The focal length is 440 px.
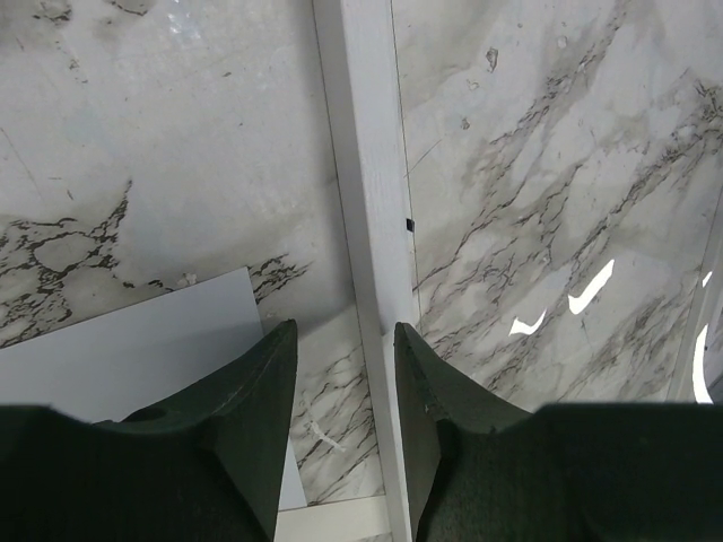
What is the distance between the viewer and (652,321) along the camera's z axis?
0.334 metres

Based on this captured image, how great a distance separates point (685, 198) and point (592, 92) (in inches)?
5.79

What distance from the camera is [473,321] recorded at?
20.9cm

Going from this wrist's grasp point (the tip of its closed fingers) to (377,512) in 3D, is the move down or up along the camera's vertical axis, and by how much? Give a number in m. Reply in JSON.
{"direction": "down", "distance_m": 0.098}

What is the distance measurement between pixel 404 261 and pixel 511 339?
0.101 meters

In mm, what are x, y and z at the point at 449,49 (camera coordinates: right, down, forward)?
(29, -78, 150)

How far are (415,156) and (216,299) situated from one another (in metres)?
0.084

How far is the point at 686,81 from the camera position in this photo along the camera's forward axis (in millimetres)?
245

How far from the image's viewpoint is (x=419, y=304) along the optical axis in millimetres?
185

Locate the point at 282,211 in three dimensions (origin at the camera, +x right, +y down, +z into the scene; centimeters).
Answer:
(-2.5, -2.0, 13.7)

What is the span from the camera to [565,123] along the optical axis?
0.650 feet

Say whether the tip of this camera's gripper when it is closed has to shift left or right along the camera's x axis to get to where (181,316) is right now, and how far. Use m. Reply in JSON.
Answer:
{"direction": "left", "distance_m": 0.047}

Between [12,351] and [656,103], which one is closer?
[12,351]

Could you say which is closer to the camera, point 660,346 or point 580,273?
point 580,273

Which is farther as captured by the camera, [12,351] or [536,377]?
[536,377]

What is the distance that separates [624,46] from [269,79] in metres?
0.176

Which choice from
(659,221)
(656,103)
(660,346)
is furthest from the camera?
(660,346)

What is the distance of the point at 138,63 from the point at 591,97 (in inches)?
7.45

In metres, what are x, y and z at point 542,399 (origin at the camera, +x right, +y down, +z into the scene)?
(0.111, 0.077, 0.276)

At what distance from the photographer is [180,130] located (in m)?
0.113

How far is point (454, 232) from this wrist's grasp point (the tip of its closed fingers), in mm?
66

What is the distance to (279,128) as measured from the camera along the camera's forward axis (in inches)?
5.01

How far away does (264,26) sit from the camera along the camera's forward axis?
4.57 inches

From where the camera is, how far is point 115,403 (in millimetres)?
127

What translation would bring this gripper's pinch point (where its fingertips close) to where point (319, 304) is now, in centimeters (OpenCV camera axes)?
(-1.0, -0.9, 0.7)

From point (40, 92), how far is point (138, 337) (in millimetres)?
65

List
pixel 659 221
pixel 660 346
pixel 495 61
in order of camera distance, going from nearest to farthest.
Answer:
pixel 495 61
pixel 659 221
pixel 660 346
